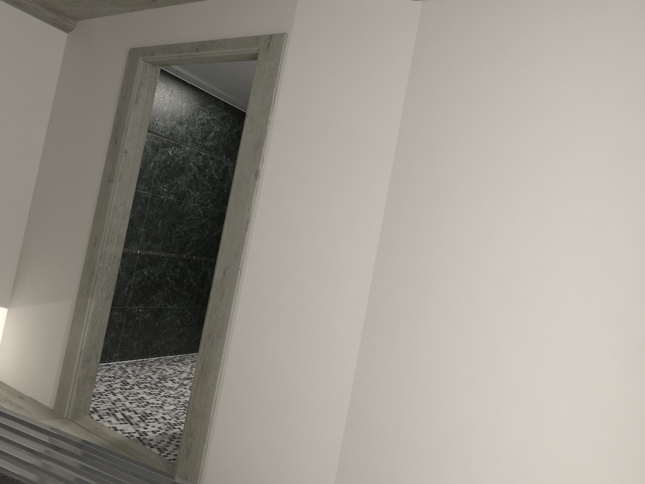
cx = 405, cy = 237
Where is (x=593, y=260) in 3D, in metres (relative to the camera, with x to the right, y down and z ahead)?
(0.74, 0.09, 2.16)

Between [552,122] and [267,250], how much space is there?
5.17 ft

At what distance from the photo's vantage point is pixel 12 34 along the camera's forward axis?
3946mm

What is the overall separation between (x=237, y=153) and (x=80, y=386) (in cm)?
332

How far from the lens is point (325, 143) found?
9.39 feet

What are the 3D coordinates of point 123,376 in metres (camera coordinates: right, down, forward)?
(-2.45, 1.20, 4.77)

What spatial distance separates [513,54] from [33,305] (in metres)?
3.79

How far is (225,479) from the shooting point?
285 cm

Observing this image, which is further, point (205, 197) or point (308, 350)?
point (205, 197)

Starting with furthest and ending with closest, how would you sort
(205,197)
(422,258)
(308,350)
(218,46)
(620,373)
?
(205,197), (218,46), (308,350), (422,258), (620,373)

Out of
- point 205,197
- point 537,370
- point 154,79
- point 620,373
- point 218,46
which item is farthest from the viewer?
point 205,197

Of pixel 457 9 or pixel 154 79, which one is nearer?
pixel 457 9

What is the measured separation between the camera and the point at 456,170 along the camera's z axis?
2.53m

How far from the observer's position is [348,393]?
105 inches

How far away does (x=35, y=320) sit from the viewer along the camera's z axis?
3968 mm

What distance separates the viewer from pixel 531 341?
2.24m

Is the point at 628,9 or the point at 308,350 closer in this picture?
the point at 628,9

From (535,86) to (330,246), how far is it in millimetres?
1240

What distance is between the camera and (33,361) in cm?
391

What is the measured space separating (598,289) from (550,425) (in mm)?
563

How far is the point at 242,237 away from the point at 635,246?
1.96m

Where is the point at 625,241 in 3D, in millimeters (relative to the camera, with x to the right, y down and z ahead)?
(843, 12, 2108)

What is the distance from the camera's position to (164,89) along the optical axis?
5249mm
